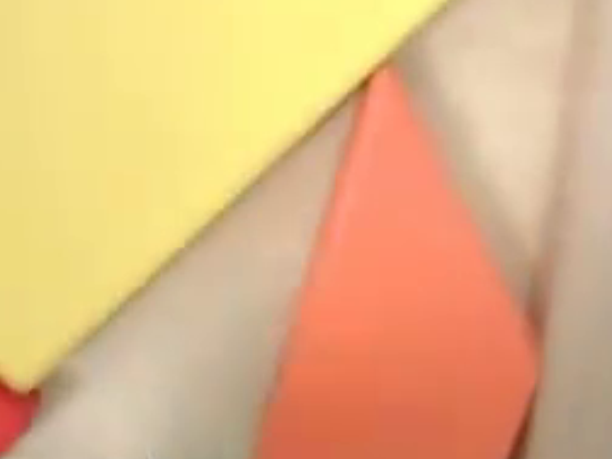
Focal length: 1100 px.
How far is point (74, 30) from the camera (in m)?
0.108
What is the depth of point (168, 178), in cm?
11.3
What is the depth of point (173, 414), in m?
0.128
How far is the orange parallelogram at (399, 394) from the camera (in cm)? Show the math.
True size: about 2.8 cm
Endpoints: (279, 359), (524, 431)
Size in pixels = sqrt((524 - 279)^2 + (431 - 359)^2) = 255 px
Distance = focal length * true size / size in pixels = 1100 * 2.8 / 255 = 12.1 cm
